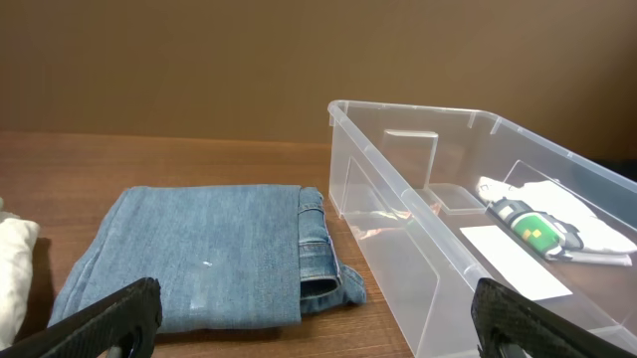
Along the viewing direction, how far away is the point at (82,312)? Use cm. 7.0 centimeters
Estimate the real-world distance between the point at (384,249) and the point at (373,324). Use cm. 6.9 centimeters
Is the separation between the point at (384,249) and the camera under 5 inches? No
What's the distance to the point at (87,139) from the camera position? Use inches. 21.3 inches
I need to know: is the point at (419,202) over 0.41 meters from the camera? No
